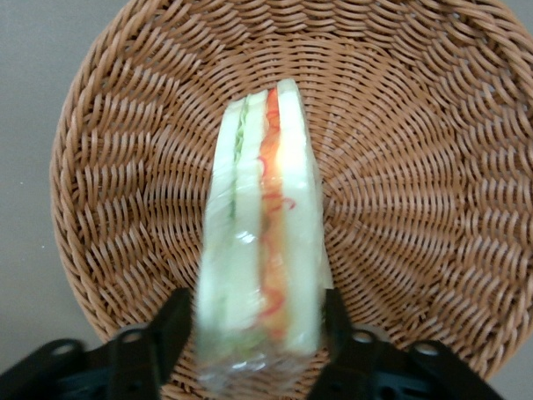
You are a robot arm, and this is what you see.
> Imagine wiping the image blank with a sideways stroke beginning at the right border. Does the basket near [422, 152] vanish ahead of the centre point?
yes
> If you kept only the pixel columns with index below width / 2, would the part of the basket near [422, 152] still be visible?
no
